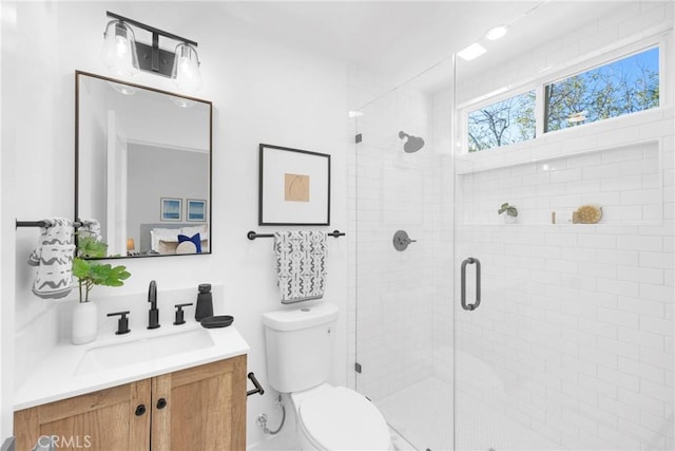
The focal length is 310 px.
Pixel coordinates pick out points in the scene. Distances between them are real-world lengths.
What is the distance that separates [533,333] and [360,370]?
108 cm

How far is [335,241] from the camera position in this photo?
203 centimetres

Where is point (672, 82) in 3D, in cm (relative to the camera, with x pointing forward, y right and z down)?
(127, 139, -59)

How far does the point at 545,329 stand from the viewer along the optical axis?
5.49 feet

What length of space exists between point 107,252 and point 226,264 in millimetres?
511

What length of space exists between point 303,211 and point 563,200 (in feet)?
4.66

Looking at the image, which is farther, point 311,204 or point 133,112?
point 311,204

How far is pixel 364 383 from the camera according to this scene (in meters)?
2.07

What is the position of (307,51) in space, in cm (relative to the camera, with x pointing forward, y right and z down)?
(192, -19, -109)

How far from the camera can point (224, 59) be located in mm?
1634

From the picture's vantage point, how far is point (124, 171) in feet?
4.52

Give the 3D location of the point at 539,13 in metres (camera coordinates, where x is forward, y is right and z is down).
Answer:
(1.52, 1.00, -1.05)

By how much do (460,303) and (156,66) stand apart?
1.96 metres

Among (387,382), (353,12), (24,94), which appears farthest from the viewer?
(387,382)

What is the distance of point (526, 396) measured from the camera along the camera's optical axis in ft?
5.53

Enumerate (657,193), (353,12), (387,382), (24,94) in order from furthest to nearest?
(387,382), (353,12), (657,193), (24,94)

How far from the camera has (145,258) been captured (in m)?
1.41

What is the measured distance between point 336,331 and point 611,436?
146 cm

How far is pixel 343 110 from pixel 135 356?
5.81 feet

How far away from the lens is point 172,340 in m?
1.37

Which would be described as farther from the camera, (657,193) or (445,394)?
(445,394)

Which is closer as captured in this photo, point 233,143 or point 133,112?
point 133,112

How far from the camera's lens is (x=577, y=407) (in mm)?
1571
